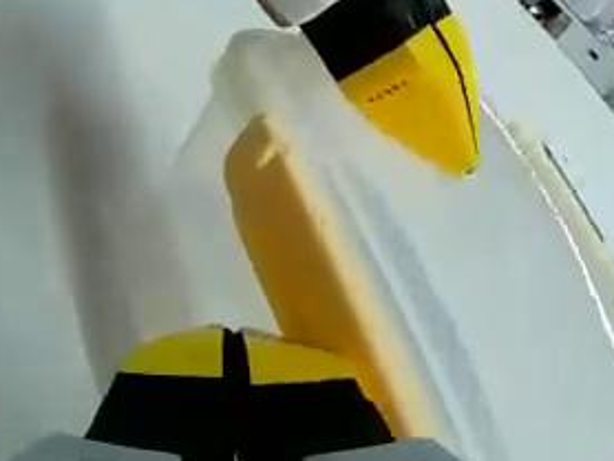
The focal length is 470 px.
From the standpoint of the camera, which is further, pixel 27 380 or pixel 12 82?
pixel 12 82

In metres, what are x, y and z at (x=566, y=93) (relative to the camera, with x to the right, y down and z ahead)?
(0.591, -0.267, 0.897)

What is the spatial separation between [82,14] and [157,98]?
0.09 metres

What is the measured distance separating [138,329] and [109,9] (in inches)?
9.42

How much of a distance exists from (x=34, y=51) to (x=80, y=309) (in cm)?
17.0

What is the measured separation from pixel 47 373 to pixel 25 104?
151mm

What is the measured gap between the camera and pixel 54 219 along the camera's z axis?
0.20 meters

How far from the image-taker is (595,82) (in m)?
2.10

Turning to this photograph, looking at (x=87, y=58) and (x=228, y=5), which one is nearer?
(x=87, y=58)

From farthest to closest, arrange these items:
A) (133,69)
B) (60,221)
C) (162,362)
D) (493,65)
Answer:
(493,65)
(133,69)
(60,221)
(162,362)

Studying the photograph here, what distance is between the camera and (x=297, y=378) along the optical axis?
9.4 cm

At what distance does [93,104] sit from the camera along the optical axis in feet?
0.81

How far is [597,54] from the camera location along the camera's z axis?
2036 millimetres

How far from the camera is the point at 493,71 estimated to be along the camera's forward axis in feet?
2.18

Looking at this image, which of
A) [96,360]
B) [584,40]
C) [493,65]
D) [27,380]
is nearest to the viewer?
[27,380]

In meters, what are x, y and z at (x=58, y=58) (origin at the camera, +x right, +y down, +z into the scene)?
(-0.155, -0.103, 0.247)

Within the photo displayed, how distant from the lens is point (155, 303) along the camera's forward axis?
0.21 m

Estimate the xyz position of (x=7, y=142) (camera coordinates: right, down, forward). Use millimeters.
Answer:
(-155, -40, 203)

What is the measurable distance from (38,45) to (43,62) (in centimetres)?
1.7

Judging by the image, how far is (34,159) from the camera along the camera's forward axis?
20.8cm

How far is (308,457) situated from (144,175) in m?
0.21

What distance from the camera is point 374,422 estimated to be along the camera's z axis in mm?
80

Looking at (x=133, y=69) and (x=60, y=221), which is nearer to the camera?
(x=60, y=221)
